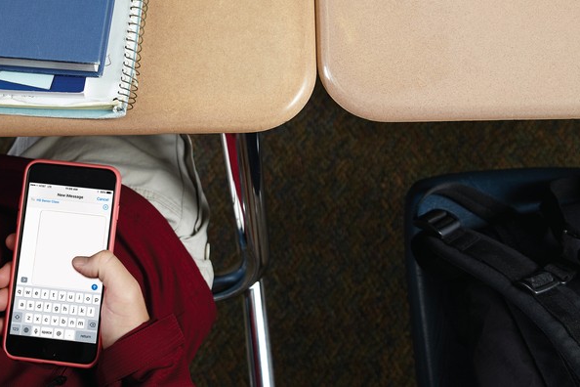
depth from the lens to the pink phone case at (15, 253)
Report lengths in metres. 0.598
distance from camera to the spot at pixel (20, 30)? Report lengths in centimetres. 53.6
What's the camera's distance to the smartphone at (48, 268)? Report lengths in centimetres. 60.4
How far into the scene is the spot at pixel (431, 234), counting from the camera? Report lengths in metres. 0.654
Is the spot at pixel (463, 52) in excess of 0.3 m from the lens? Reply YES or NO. YES
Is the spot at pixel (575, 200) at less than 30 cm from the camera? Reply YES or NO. NO
